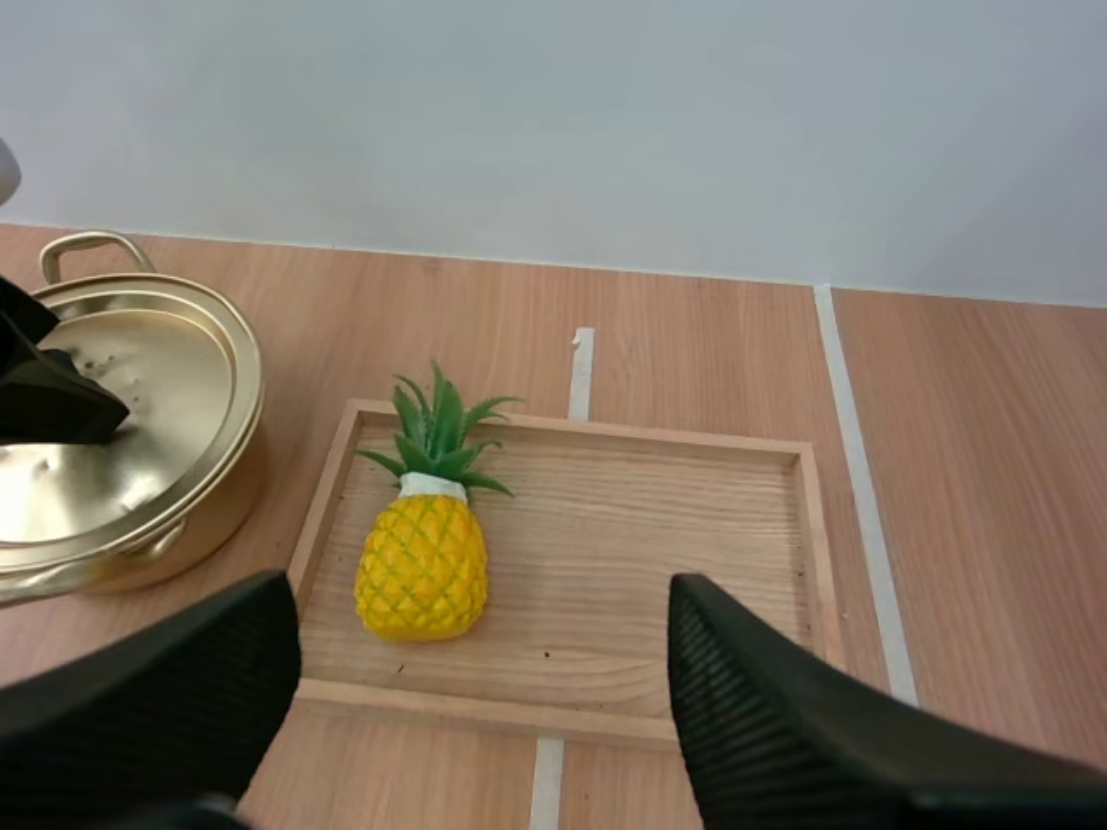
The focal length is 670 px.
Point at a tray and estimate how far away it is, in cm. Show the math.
Pixel: (620, 509)
Opposite edges: (553, 733), (584, 422)
Size in the image = sqrt((584 - 553)^2 + (733 - 422)^2) = 313 px
Real size ≈ 15.8 cm
Distance from the camera = focal length * real size / size in the image = 670 * 15.8 / 313 = 33.8 cm
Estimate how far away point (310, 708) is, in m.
0.302
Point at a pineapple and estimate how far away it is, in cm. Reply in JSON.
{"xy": [421, 588], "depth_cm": 27.2}
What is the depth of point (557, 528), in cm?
34.9
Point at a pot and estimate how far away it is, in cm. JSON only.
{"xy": [121, 514], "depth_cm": 28.1}
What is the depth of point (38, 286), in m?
0.452
